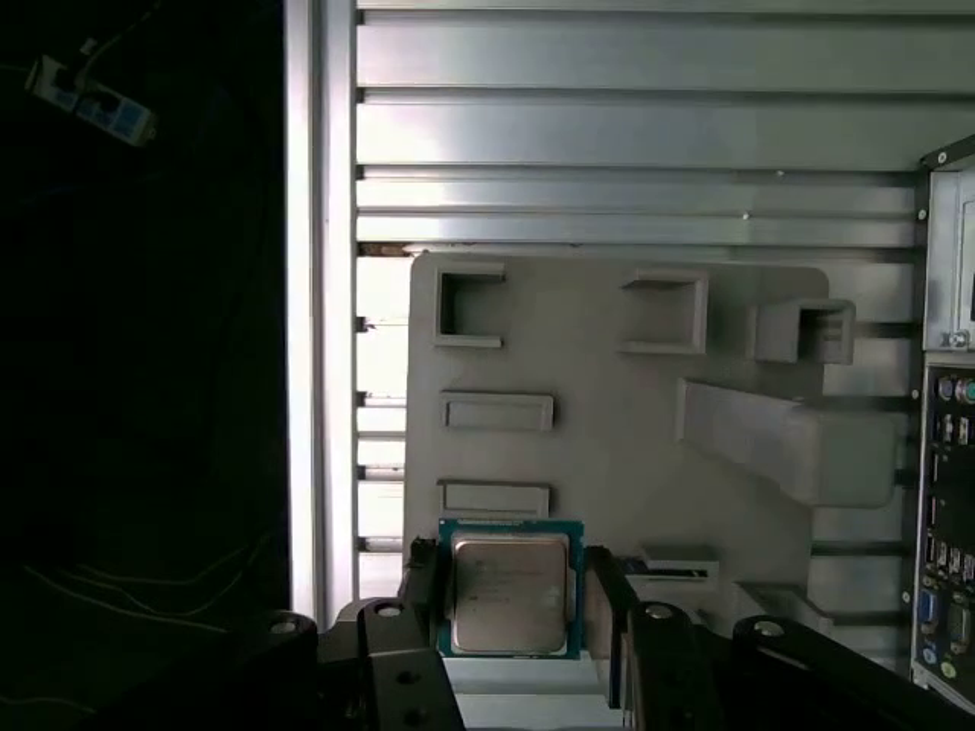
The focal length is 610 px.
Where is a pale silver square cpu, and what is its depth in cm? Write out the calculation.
Pixel: (512, 579)
Edges: (511, 533), (511, 654)
Span in pixels = 654 - 533 = 121 px
Actual span ≈ 3.2 cm
Depth = focal length · actual span / span in pixels = 610 · 3.2 / 121 = 16.1 cm
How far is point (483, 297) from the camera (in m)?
0.31
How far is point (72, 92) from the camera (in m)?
1.12
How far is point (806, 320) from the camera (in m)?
0.30
